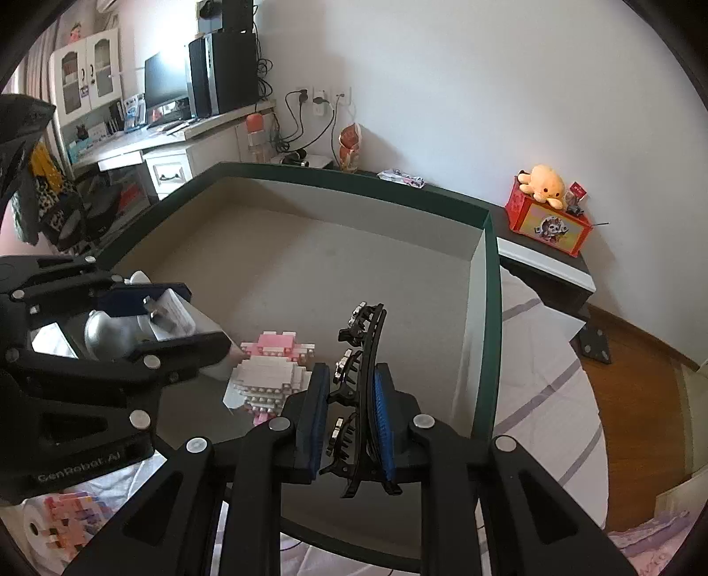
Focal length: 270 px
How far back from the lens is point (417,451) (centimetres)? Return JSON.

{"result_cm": 7}

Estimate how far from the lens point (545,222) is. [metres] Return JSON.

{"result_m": 0.77}

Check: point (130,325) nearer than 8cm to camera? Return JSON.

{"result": false}

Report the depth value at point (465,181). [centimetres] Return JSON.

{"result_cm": 98}

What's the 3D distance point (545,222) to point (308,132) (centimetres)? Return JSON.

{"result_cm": 105}

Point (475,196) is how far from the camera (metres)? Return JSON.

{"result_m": 1.01}

